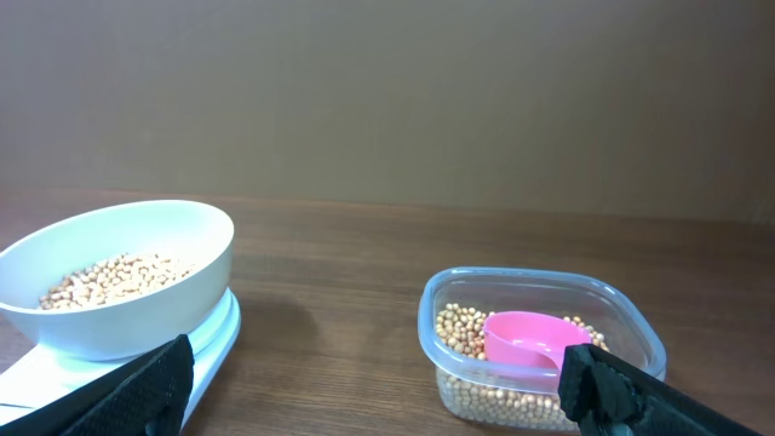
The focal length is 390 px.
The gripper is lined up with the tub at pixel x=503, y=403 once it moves 3.1 in right and 5.9 in down.
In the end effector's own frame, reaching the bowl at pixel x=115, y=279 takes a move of 9.3 in left, 4.7 in down and 8.5 in forward.
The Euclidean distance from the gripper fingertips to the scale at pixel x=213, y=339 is 10.7 in.
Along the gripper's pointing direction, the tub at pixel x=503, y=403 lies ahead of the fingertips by 4.4 in.
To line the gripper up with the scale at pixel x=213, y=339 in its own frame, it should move 5.5 in left and 6.0 in down.
